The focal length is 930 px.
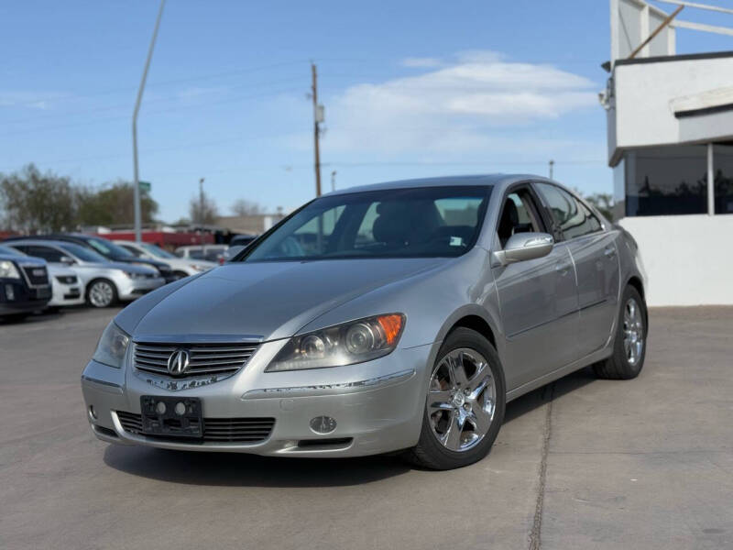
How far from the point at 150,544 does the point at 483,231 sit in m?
2.59

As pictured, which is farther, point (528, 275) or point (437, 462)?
point (528, 275)

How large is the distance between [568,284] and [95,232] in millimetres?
55283

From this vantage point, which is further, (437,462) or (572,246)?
(572,246)

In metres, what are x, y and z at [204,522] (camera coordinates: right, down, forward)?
(-0.71, 1.09, 4.10)

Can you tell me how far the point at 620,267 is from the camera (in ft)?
23.0

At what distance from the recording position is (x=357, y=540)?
3.77 meters

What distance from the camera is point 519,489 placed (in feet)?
14.4

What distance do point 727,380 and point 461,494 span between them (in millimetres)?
3603

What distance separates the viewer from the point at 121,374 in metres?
4.63

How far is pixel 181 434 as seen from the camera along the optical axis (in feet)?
14.4

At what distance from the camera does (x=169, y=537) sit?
3.91 metres

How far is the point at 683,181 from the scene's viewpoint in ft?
44.2

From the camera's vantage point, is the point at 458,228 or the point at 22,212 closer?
the point at 458,228

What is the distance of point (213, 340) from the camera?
4.36 m

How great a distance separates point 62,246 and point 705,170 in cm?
1271

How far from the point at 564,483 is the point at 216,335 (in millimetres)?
1802

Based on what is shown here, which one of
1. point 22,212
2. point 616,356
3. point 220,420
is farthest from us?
point 22,212

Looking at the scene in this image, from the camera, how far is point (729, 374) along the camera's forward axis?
7.37m

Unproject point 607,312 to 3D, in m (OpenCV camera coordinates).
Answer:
(1.71, 0.26, 6.62)

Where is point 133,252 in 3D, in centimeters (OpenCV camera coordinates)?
(-662, -64, 2645)

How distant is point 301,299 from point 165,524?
4.06 ft

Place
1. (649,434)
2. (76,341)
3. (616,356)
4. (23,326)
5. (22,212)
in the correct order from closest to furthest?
(649,434)
(616,356)
(76,341)
(23,326)
(22,212)
